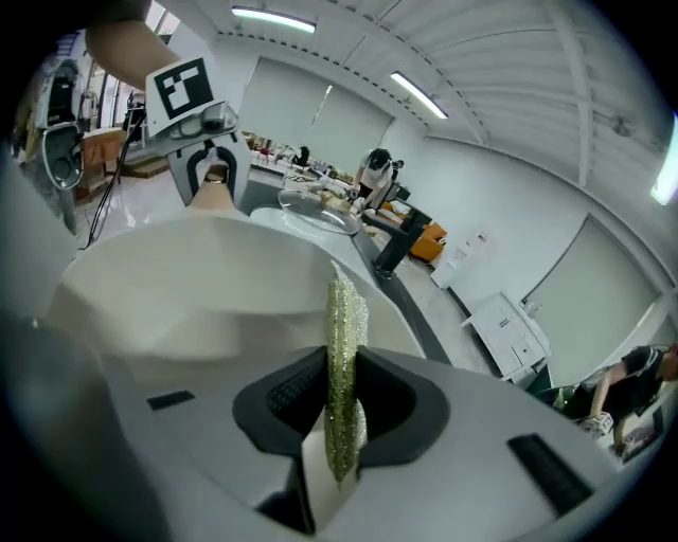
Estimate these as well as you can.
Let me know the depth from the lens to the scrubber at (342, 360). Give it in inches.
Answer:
Approximately 3.5 in
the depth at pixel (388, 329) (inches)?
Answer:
Approximately 6.3 in
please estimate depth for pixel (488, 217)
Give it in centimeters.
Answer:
Approximately 211.8 cm
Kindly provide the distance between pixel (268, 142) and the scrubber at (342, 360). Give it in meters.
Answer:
Approximately 4.509 m
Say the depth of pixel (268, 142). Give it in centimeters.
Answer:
Approximately 296.5 cm
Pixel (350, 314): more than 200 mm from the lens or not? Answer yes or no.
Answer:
No
